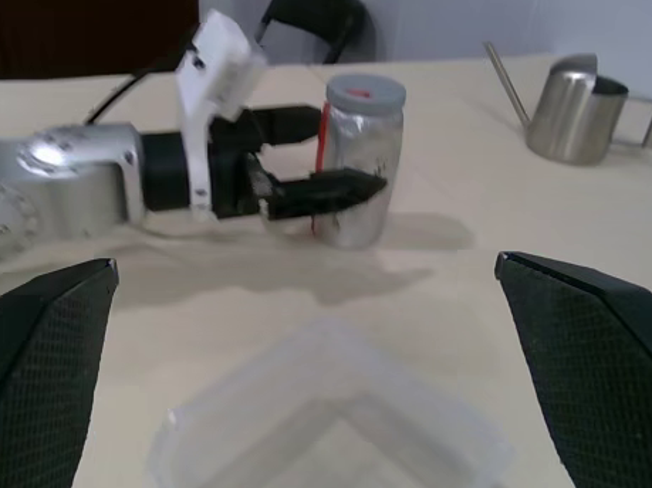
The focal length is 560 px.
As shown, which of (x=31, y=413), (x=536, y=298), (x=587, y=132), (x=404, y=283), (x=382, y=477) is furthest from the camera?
(x=587, y=132)

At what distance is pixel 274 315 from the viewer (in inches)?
13.69

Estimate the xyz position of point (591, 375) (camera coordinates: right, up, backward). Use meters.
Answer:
(0.036, -0.018, -0.080)

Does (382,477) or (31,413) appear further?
(382,477)

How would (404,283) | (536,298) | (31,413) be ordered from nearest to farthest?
(31,413)
(536,298)
(404,283)

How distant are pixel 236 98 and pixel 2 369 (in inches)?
10.04

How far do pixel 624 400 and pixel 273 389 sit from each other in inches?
9.64

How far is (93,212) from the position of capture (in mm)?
301

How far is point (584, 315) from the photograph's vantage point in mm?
82

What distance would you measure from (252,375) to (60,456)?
23.9cm

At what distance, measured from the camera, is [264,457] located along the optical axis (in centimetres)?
27.0

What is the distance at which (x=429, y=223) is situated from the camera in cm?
45.9

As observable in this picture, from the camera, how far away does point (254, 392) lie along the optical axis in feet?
0.982

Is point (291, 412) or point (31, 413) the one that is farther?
point (291, 412)

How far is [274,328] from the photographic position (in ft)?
1.110

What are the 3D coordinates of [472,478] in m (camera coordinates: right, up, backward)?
(0.068, -0.110, -0.276)

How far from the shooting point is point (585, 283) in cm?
8.4

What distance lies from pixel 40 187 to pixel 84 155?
0.093 feet

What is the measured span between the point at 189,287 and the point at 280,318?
2.48 inches

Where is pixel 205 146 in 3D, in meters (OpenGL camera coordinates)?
(-0.068, 0.055, -0.310)

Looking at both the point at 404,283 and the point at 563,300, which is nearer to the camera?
the point at 563,300

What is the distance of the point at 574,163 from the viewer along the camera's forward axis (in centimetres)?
58.3
